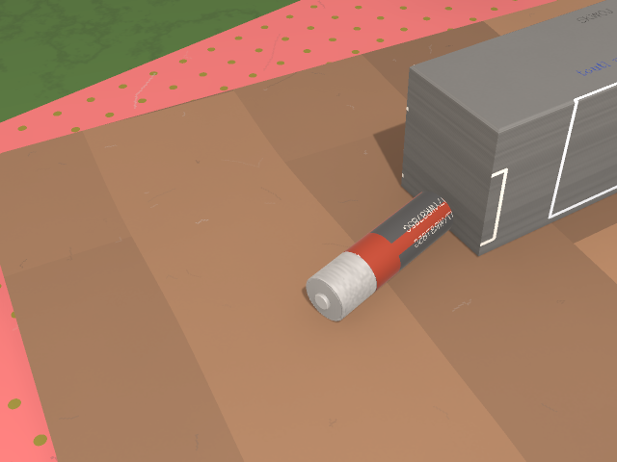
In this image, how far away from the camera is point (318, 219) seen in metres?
0.25

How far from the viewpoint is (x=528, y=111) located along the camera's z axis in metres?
0.21

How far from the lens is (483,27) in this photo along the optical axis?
346 mm

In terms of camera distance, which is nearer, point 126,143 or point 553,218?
point 553,218

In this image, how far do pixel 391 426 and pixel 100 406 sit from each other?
7.3cm

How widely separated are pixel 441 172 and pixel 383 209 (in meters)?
0.03

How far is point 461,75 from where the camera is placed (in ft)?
0.75

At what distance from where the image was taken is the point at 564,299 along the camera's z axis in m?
0.23

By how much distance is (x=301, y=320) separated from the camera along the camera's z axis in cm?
22.3

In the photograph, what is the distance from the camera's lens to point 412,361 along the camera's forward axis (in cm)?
21.1

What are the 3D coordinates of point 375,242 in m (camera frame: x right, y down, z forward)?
(0.019, 0.003, 0.225)

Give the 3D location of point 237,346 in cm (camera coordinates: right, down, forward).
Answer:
(-1.9, 3.1, 21.6)

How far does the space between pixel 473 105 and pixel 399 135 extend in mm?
71

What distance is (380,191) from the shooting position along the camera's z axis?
10.41 inches

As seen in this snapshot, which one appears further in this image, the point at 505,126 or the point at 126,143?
the point at 126,143

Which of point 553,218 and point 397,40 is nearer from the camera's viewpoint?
point 553,218

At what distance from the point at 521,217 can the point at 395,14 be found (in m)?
0.16
